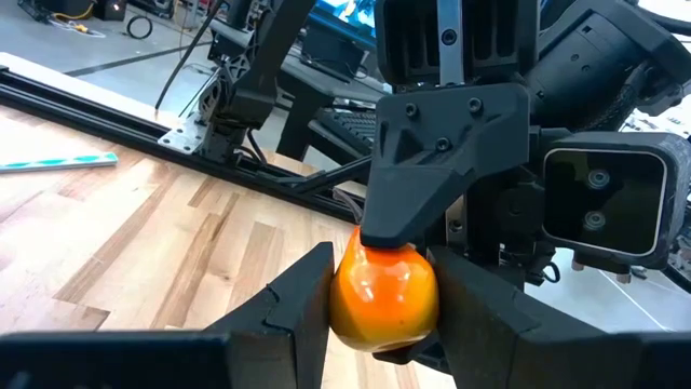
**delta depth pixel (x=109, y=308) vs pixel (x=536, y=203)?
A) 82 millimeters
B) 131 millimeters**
B

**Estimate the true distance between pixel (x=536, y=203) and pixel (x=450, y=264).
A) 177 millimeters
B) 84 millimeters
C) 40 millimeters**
B

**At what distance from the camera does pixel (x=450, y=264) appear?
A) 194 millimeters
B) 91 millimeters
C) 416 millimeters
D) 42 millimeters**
B

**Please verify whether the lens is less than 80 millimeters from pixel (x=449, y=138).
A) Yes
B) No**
B

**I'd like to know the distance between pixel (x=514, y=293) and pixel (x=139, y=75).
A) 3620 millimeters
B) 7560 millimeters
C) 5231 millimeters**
A

